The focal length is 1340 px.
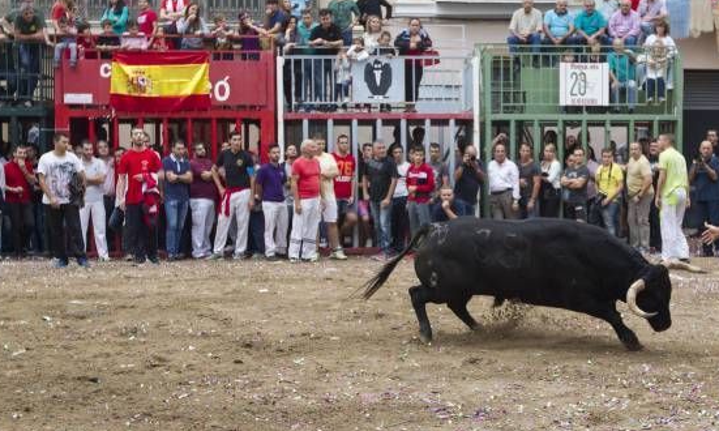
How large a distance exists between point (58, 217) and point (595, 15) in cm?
911

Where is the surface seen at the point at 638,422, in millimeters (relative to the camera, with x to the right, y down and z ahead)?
(1910, 1416, 9130)

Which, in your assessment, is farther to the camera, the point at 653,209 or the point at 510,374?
the point at 653,209

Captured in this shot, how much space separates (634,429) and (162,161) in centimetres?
1120

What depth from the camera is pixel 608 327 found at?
12909mm

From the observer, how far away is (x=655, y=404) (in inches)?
378

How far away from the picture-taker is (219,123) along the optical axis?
804 inches

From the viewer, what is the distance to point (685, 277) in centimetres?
1668

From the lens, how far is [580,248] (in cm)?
1165

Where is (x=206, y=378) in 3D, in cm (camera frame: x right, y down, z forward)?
(-119, 126, 1054)

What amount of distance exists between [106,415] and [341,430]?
166 centimetres

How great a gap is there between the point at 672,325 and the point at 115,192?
29.4ft

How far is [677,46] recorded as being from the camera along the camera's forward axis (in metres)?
23.9

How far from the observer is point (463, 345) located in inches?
469

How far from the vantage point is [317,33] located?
20.8m

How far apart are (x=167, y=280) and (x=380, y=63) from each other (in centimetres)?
568

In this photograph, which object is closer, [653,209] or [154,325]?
[154,325]

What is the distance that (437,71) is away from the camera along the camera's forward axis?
2109 cm

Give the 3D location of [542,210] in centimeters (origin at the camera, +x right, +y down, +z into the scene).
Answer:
(270, -7, 1976)

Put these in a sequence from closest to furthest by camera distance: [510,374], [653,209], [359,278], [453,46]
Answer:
[510,374]
[359,278]
[653,209]
[453,46]

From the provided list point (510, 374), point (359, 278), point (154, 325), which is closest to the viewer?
point (510, 374)

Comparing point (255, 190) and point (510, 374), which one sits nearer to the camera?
point (510, 374)

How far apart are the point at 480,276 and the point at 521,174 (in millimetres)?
7881
